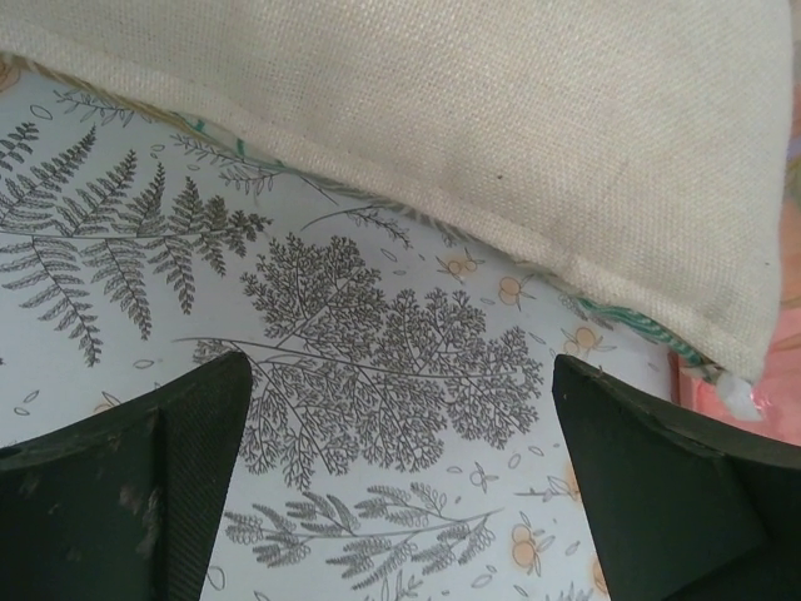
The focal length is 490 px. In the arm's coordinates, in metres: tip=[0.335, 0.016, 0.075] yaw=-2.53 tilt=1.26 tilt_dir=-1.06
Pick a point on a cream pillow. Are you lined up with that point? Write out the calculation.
Cream pillow: pixel (501, 125)
Where the gripper would land if lowered straight down: (355, 398)
Error right in the image ≈ 0.017 m
Error up in the image ≈ 0.061 m
Image right, in the arm's axes = (cos(yaw), sin(yaw)) = (cos(-2.53), sin(-2.53)) = (-0.819, -0.574)
Image up, in the arm's axes = (-sin(yaw), cos(yaw)) = (0.574, -0.819)
Move = error right · image right + error up · image up = 0.017 · (-0.819, -0.574) + 0.061 · (0.574, -0.819) = (0.021, -0.060) m
Target = tip + move = (0.335, 0.016) + (0.021, -0.060) = (0.356, -0.044) m
Distance to move = √(0.021² + (-0.060)²) = 0.064 m
Lined up (within 0.02 m)? 0.064 ≥ 0.02, so no
